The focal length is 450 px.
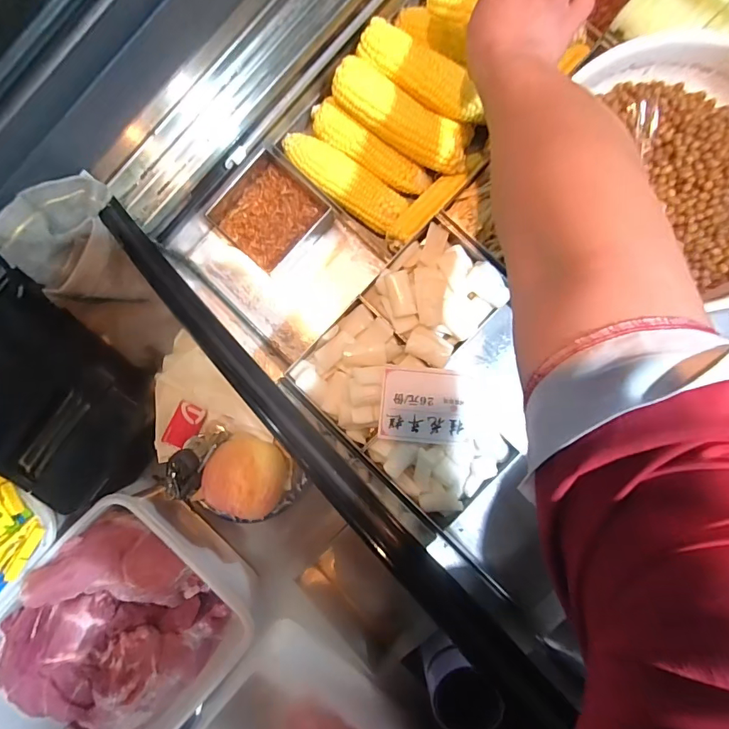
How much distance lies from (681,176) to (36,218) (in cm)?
61.2

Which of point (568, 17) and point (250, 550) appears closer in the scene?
point (568, 17)

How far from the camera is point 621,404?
198 millimetres

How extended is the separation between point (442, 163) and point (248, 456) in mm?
419

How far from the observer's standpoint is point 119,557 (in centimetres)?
46.0

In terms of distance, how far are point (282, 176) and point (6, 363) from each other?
1.351ft

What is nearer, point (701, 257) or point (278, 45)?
point (701, 257)

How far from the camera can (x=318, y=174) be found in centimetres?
59.3

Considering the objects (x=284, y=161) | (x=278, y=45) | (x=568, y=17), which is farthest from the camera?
(x=284, y=161)

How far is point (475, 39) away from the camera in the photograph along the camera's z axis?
1.330 ft

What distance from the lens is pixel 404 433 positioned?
488 mm

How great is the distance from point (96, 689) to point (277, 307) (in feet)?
1.611

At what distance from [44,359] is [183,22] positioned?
36.9cm

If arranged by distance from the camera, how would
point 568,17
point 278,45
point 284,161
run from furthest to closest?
point 284,161
point 278,45
point 568,17

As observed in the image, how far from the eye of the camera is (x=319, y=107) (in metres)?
0.595

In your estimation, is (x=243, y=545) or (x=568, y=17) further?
(x=243, y=545)

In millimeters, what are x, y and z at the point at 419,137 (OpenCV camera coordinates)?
(62, -273, 549)

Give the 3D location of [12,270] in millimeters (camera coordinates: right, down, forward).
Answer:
(-357, -95, 428)

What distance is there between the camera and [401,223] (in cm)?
57.2

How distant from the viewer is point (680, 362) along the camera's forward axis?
202 mm

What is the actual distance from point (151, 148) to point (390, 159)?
0.293m

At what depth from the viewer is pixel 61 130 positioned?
15.73 inches

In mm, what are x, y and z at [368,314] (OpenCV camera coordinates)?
(1, -56, 504)
